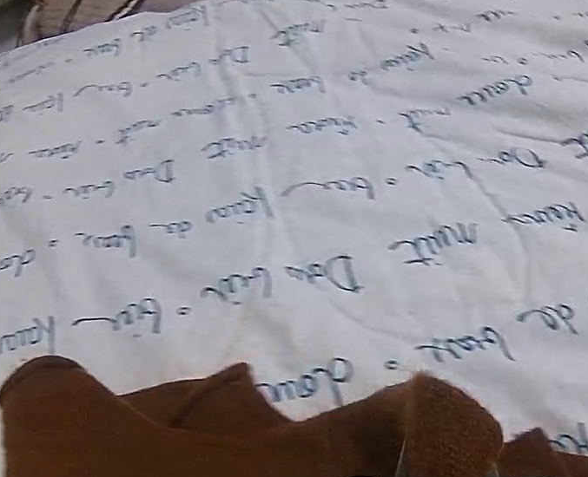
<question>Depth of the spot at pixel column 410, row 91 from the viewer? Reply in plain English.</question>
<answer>From the viewpoint of this photo, the spot at pixel column 410, row 91 is 0.435 m away.</answer>
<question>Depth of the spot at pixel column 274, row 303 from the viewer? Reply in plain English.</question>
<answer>From the viewpoint of this photo, the spot at pixel column 274, row 303 is 0.309 m away.</answer>
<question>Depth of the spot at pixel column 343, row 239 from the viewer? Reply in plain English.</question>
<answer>From the viewpoint of this photo, the spot at pixel column 343, row 239 is 0.337 m away.</answer>
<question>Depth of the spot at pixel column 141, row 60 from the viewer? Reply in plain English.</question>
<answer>From the viewpoint of this photo, the spot at pixel column 141, row 60 is 0.539 m away.</answer>
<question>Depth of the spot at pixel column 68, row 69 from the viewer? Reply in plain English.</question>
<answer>From the viewpoint of this photo, the spot at pixel column 68, row 69 is 0.550 m away.</answer>
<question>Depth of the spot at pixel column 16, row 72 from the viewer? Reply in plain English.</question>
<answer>From the viewpoint of this photo, the spot at pixel column 16, row 72 is 0.575 m away.</answer>
